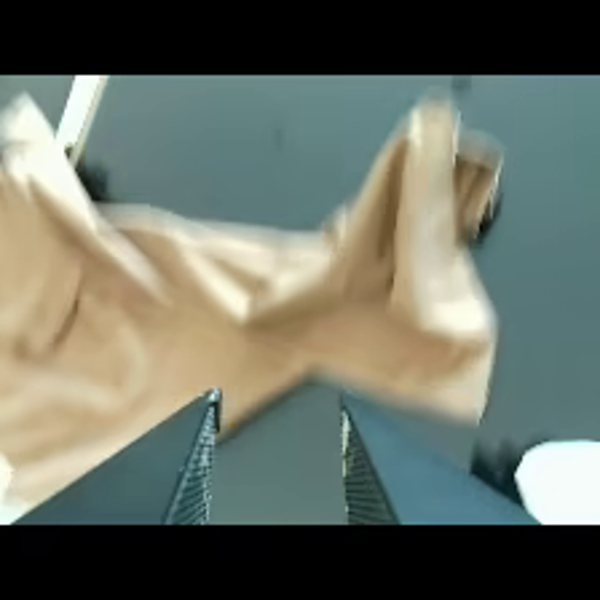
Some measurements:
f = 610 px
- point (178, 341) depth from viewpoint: 59 cm
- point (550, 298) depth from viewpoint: 49 cm
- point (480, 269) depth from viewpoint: 51 cm
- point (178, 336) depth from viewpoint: 59 cm
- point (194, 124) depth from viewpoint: 65 cm
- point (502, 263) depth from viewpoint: 51 cm
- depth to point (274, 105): 62 cm
